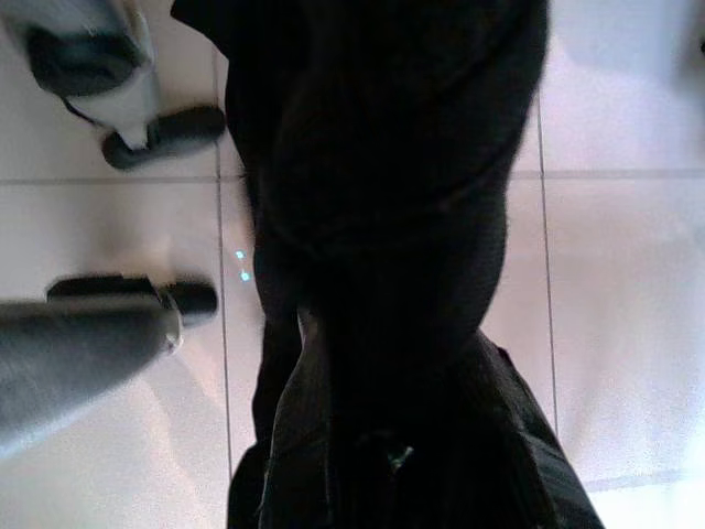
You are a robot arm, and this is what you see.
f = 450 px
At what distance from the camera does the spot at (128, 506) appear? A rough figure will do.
0.68 metres from the camera.
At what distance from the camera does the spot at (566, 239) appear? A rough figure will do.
0.77 metres from the camera.
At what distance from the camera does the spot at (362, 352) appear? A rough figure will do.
0.07 metres from the camera.
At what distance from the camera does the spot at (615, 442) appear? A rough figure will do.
0.78 metres from the camera.
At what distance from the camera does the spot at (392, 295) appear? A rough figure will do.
0.06 metres from the camera.
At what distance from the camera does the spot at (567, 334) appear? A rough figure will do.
0.77 metres from the camera.
